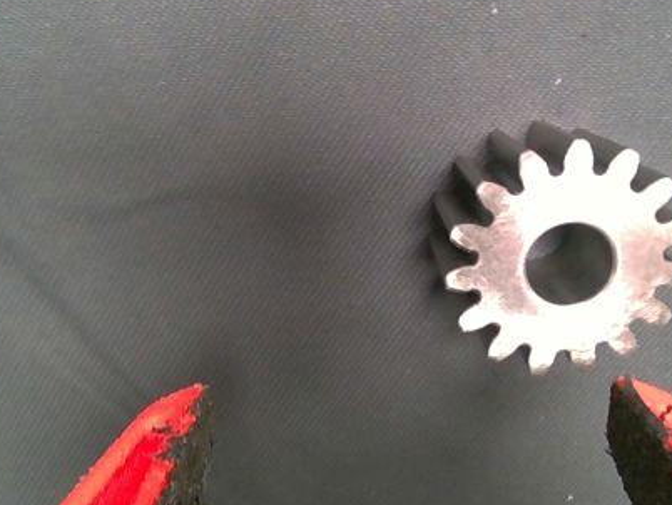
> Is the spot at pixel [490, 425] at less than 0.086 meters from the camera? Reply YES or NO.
NO
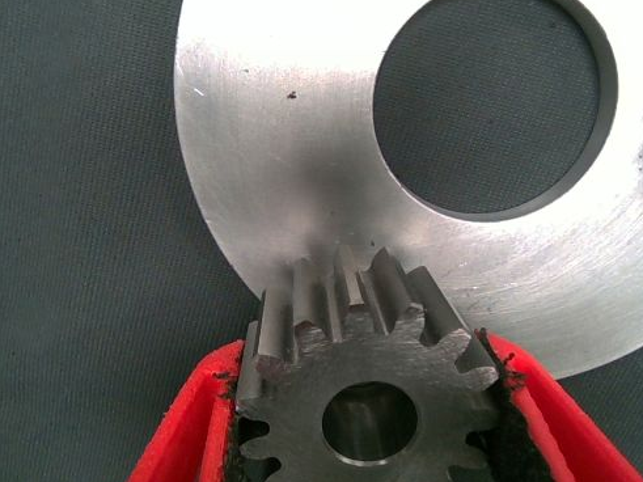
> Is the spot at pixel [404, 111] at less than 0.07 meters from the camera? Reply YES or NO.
NO
